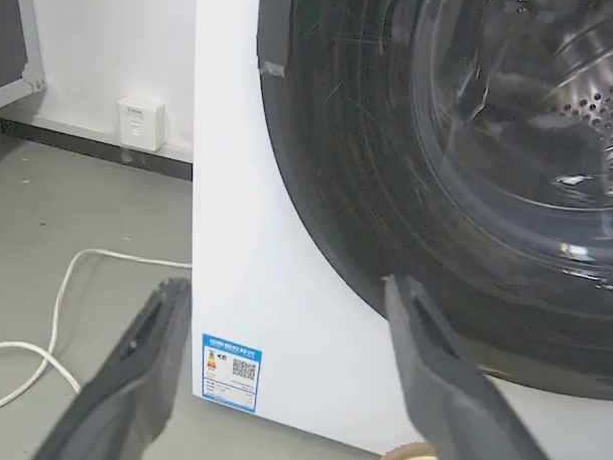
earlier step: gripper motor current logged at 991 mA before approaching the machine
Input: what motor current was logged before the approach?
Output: 991 mA
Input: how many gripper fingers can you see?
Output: two
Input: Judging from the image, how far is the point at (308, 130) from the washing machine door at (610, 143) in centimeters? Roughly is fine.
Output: 22 centimetres
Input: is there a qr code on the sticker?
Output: yes, there is
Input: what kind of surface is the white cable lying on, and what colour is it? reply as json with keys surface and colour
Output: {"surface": "floor", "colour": "grey"}
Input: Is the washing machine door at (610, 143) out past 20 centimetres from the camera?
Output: Yes
